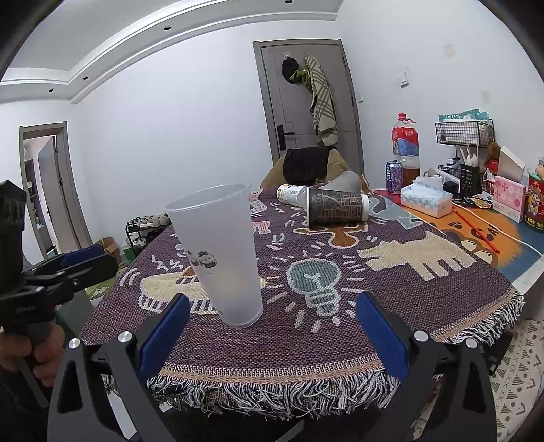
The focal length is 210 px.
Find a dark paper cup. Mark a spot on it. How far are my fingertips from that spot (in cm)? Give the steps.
Where the fingertips would meet: at (273, 290), depth ≈ 12.9 cm
Dark paper cup: at (329, 207), depth ≈ 42.6 cm
Ahead = object depth − fingertip depth = 42.6 − 12.9 = 29.7 cm
Right of the fingertips ≈ 12.0 cm
Down from the fingertips ≈ -9.0 cm
Distance = √(ahead² + right² + down²) = √(29.7² + 12.0² + (-9.0)²) = 33.3 cm
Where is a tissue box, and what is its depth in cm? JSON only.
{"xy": [425, 197], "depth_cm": 43.3}
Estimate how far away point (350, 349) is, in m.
0.174
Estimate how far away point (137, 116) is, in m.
1.620
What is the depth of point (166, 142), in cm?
176.9
